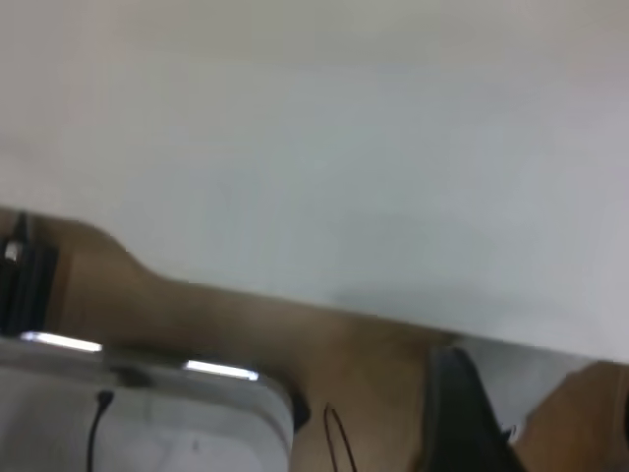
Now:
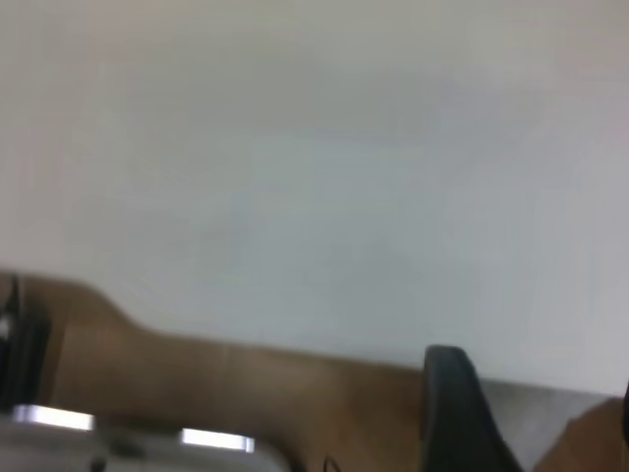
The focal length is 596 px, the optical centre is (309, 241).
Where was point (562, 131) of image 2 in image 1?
[608, 81]
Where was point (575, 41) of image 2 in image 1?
out of view
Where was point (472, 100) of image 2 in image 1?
[514, 42]
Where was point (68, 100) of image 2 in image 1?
[81, 21]
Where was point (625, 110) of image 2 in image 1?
out of view
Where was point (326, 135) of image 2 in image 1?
[355, 72]
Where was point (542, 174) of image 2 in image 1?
[581, 127]
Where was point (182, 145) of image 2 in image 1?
[201, 75]
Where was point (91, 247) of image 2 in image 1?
[105, 180]
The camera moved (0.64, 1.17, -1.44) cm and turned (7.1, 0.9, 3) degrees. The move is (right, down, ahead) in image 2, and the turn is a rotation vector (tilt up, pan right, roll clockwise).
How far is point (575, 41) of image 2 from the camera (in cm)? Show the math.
Match in image 1: out of view, so can't triangulate
Depth by eye ≈ 42.2 cm
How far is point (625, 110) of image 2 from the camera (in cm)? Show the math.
Match in image 1: out of view, so can't triangulate
Depth by eye ≈ 41.6 cm
